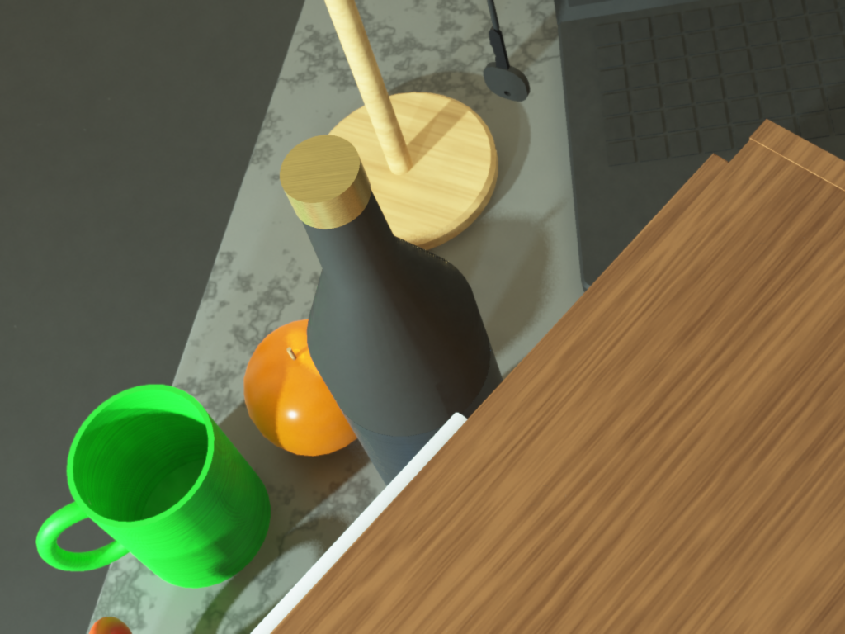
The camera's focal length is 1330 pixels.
Give the depth of the point at (109,111) relative to the camera.
(1) 425 mm
(2) 889 mm
(3) 1861 mm
Answer:
3
Give the depth of the key at (504,73) relative to the camera.
(1) 1196 mm
(2) 692 mm
Answer:
2
Give the depth of the mug at (150,476) relative to the camera.
(1) 763 mm
(2) 372 mm
(3) 533 mm
Answer:
1
Give the depth of the bottle at (384,313) relative to the camera.
(1) 1017 mm
(2) 1934 mm
(3) 535 mm
(4) 281 mm
Answer:
3
Give the depth of the point at (199,262) relative to the camera.
(1) 460 mm
(2) 3268 mm
(3) 885 mm
(4) 1700 mm
Answer:
4
Give the depth of the point at (672,10) relative to the camera.
(1) 432 mm
(2) 857 mm
(3) 1700 mm
(4) 218 mm
Answer:
2
closer one? the point at (222,244) / the point at (335,162)
(1) the point at (335,162)
(2) the point at (222,244)
Answer:
1
Give an estimate of the distance between the mug at (150,476) and the point at (109,111).
(1) 642 mm
(2) 1195 mm
(3) 345 mm
(4) 186 mm
Answer:
2
